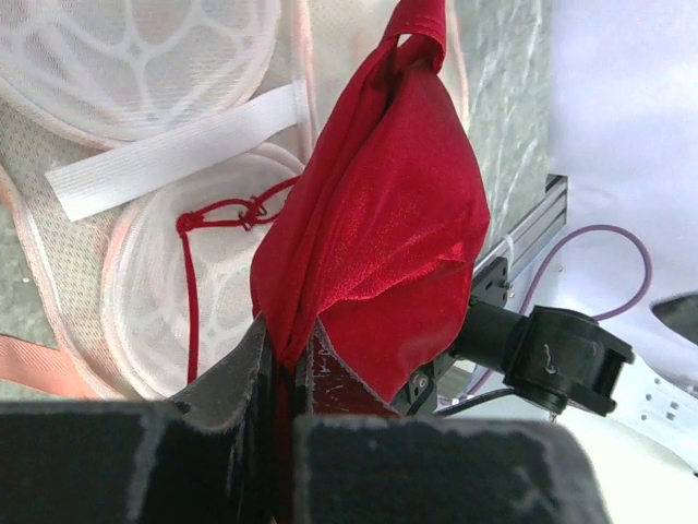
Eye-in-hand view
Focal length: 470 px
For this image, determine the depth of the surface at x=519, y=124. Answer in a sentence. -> Measured from the camera, the surface at x=519, y=124 is 52.3 cm away.
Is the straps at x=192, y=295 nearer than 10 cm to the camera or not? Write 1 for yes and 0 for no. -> 0
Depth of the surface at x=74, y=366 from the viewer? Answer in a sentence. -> The estimated depth of the surface at x=74, y=366 from the camera is 22.0 cm.
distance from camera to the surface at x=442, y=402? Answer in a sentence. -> The surface at x=442, y=402 has a depth from the camera of 52.4 cm.
